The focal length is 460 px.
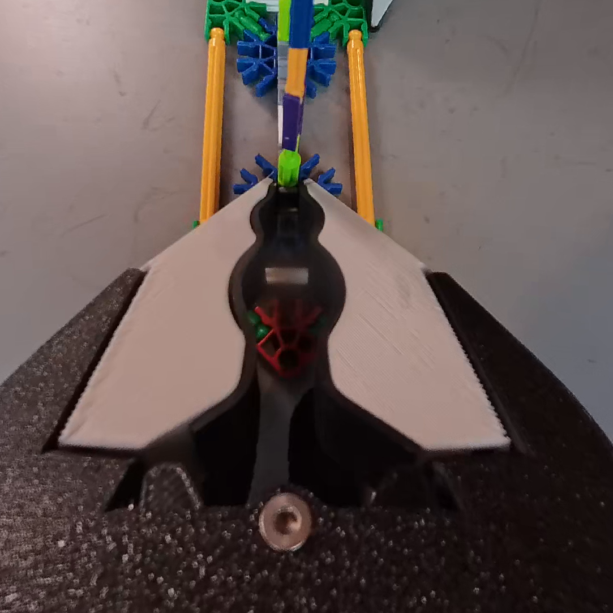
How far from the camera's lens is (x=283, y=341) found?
0.15m

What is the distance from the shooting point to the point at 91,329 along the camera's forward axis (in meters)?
0.08

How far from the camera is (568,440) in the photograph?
7.0 centimetres

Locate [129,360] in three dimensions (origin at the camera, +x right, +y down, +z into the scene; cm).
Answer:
(-3.0, 0.8, 7.8)

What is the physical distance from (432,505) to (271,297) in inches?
3.79

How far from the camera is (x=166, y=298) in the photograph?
0.09m

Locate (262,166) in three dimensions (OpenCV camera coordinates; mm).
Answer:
(-16, -51, 155)

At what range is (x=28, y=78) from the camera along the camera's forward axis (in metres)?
0.16

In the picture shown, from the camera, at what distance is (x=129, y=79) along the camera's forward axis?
0.532 feet

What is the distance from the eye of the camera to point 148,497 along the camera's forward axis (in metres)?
0.06

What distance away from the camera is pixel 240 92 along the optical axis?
163 mm

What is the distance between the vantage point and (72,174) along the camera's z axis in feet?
0.51

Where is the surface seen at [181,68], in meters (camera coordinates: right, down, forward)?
(-0.049, -0.094, 0.164)
